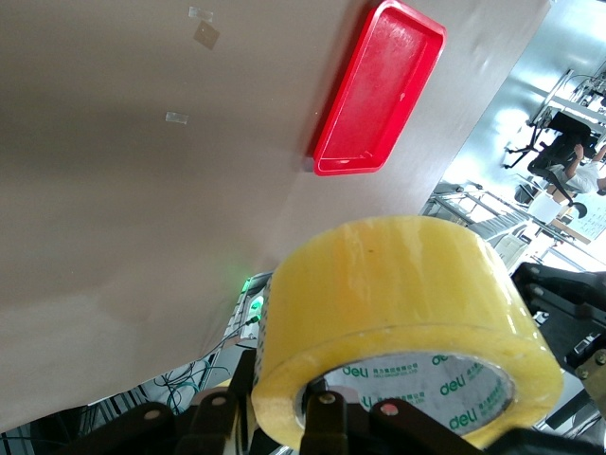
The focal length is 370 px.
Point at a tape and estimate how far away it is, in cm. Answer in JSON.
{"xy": [394, 307], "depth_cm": 10.8}
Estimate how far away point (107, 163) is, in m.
0.471
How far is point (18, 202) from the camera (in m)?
0.429
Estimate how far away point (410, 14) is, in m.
0.655
